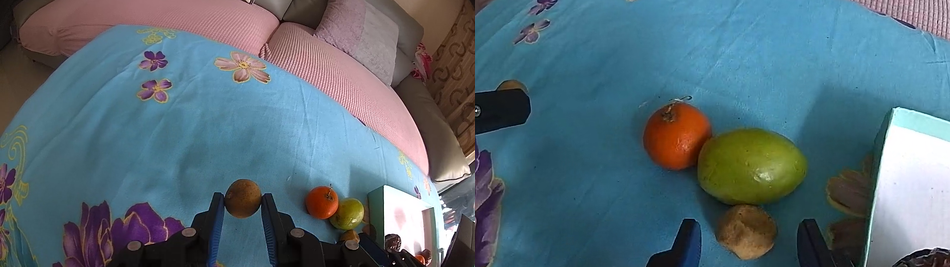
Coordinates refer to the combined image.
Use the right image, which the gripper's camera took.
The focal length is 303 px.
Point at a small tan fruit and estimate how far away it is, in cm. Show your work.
Position in the image: (745, 232)
Edge pixels: (725, 214), (771, 248)
Size in the image = √((771 - 725)² + (248 - 214)²) = 57 px
Real size ≈ 2.5 cm
Distance = focal length × real size / size in the image = 303 × 2.5 / 57 = 13.3 cm
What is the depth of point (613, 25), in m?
0.233
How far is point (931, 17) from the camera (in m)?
0.283
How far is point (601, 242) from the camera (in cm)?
13.3
